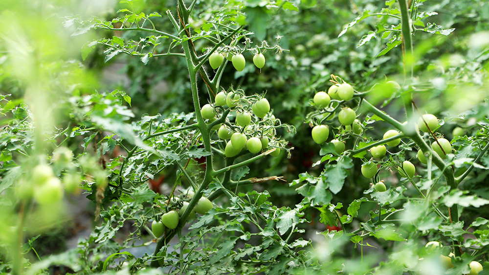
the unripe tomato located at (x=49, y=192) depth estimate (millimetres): 495
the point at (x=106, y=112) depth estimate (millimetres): 566
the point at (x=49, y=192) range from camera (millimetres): 495
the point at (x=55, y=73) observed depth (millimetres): 618
